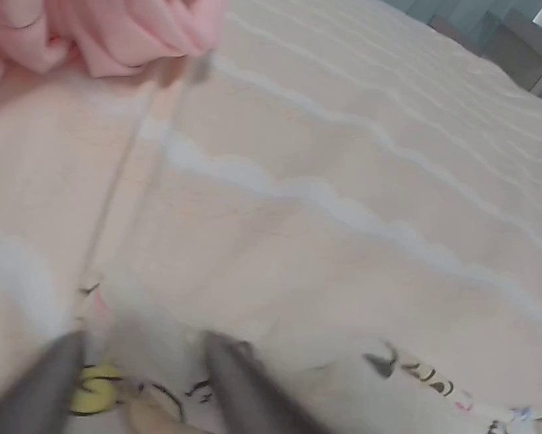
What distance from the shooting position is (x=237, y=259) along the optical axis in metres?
0.106

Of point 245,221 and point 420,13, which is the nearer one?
point 245,221

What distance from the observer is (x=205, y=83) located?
0.153 m

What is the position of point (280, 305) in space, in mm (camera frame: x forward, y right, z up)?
(105, 3, -26)

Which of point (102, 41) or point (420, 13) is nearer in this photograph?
point (102, 41)

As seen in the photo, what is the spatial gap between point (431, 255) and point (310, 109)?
9.7cm

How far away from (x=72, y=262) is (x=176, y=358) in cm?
3.4

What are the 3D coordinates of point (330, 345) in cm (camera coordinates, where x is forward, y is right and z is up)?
(10.7, 1.9, -3.8)

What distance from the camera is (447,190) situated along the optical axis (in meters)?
0.227

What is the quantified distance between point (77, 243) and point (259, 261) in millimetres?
56

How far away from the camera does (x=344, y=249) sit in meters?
0.136

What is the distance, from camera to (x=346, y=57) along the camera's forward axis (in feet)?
0.952

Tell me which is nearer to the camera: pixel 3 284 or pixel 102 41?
pixel 3 284

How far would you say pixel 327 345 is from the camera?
10.6cm

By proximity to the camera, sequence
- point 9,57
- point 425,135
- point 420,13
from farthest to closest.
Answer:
1. point 420,13
2. point 425,135
3. point 9,57

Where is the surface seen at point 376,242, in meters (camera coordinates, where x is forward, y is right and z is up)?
(0.151, 0.044, -0.011)

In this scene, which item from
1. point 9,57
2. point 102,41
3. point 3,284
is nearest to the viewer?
point 3,284

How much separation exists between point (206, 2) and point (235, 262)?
0.130m

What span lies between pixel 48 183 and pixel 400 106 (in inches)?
10.71

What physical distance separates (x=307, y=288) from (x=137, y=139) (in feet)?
0.245

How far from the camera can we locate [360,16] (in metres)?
0.476

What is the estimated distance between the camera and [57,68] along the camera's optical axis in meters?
0.104

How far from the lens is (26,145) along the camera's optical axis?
0.082 meters
